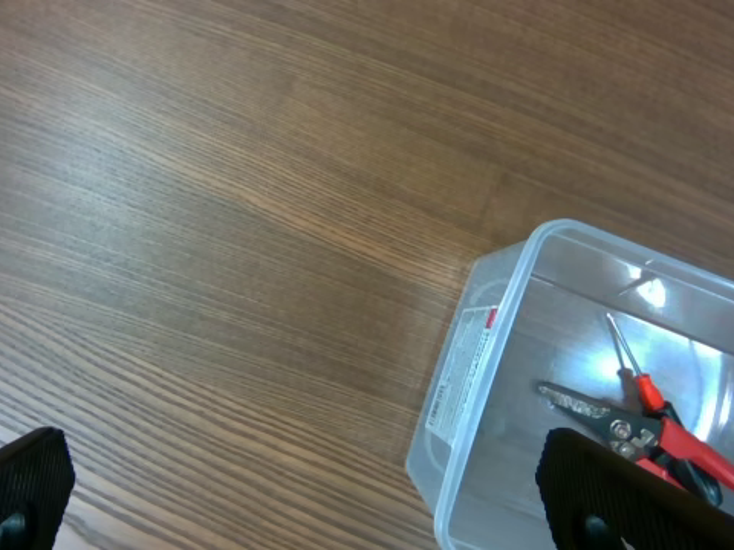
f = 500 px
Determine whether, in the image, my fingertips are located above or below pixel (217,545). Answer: above
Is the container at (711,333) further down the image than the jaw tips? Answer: no
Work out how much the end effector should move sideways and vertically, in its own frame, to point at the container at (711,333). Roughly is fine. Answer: 29 centimeters right, 12 centimeters down
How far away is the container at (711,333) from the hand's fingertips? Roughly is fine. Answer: approx. 39 centimeters
